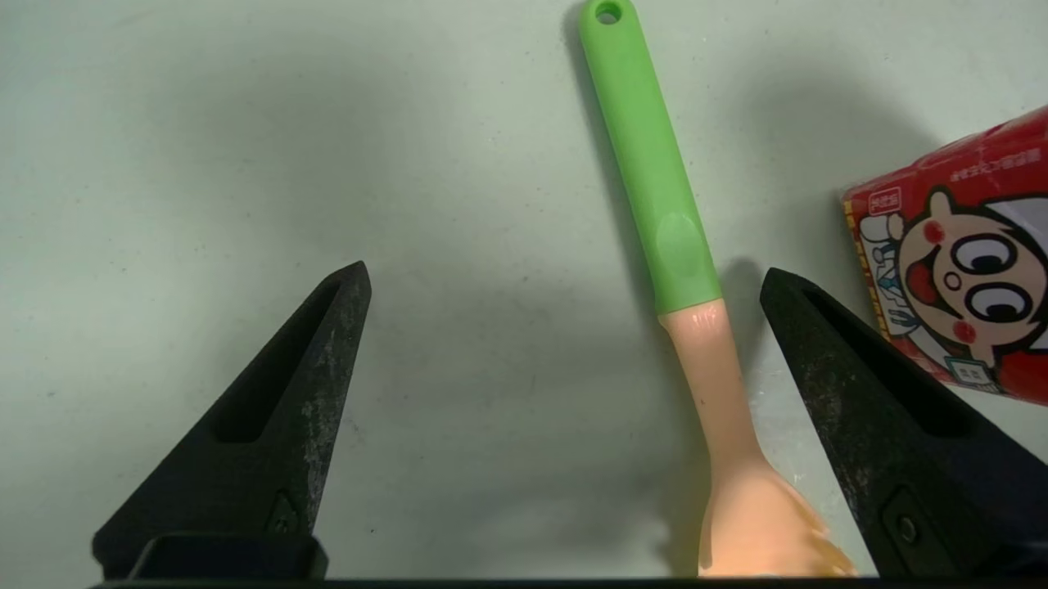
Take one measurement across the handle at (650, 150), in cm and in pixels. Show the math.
True size: about 1.4 cm
Opposite edges: (617, 160), (676, 143)
Size in the image = sqrt((676 - 617)^2 + (160 - 143)^2) = 61 px
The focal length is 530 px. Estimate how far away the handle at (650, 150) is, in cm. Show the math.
Distance from the camera = focal length * true size / size in the image = 530 * 1.4 / 61 = 12.2 cm
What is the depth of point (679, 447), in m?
0.133
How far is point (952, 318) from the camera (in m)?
0.103
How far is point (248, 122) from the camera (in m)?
0.136
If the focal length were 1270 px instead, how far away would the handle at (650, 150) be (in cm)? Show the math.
Distance from the camera = focal length * true size / size in the image = 1270 * 1.4 / 61 = 29.1 cm
